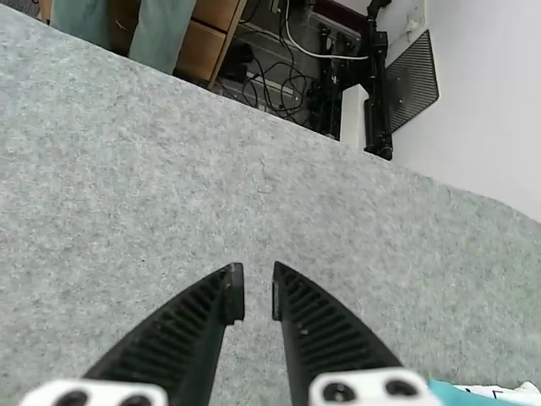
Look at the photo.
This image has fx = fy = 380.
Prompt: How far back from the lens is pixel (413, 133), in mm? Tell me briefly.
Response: Roughly 1138 mm.

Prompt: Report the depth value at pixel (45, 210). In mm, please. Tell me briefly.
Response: Its depth is about 271 mm.

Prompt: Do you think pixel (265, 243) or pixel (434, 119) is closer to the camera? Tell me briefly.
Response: Closer: pixel (265, 243)

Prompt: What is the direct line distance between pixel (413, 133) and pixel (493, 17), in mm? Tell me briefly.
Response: My estimate is 344 mm.

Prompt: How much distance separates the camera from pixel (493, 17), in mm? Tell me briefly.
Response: Roughly 984 mm.

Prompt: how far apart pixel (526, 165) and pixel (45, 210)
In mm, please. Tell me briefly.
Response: The distance is about 854 mm.

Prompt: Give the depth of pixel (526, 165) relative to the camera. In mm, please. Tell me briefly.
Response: Somewhere near 776 mm.

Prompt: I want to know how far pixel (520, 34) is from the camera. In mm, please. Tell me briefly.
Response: 888 mm.

